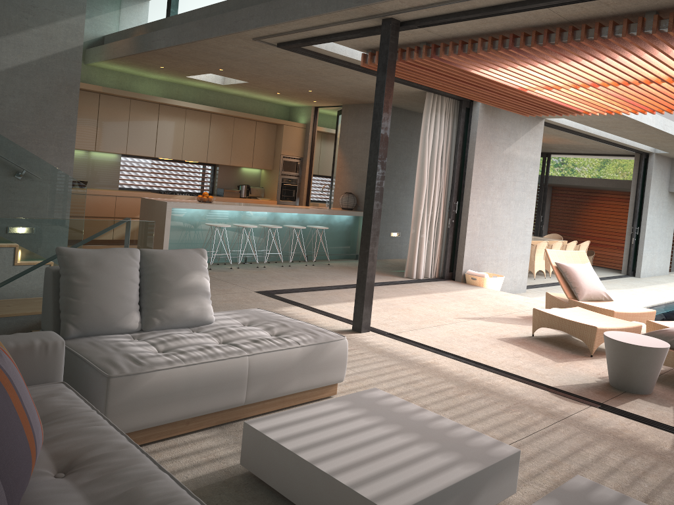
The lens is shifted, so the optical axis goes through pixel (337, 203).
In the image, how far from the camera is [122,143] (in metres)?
9.85

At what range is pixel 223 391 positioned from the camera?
122 inches

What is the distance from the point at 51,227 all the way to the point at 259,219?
5644mm

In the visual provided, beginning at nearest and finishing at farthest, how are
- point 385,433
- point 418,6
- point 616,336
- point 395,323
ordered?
1. point 385,433
2. point 616,336
3. point 418,6
4. point 395,323

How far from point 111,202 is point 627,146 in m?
11.9

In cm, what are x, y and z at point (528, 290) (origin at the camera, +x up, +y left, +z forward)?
(-167, -368, 1114)

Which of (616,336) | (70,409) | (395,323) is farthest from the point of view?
(395,323)

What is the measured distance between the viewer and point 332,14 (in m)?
5.46

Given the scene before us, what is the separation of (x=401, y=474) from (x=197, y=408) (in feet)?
3.92

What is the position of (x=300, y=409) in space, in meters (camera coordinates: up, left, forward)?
(-1.02, 0.18, 2.87)

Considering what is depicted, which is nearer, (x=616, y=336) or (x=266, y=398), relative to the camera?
(x=266, y=398)

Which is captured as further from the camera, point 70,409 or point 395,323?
point 395,323

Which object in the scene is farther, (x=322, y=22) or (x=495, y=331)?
(x=495, y=331)

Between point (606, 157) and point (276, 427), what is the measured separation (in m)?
17.4

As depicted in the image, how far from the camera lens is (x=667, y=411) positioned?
415 centimetres

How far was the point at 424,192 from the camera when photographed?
29.8 ft

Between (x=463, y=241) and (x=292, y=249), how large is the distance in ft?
9.37

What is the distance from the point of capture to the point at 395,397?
3164 millimetres

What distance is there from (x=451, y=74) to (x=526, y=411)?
163 inches

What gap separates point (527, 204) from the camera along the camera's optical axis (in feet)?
35.0

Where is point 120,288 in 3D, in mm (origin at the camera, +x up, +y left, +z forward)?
(-491, 1247, 3345)

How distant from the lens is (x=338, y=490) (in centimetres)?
221

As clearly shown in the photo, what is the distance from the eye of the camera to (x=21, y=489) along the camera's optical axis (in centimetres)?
152
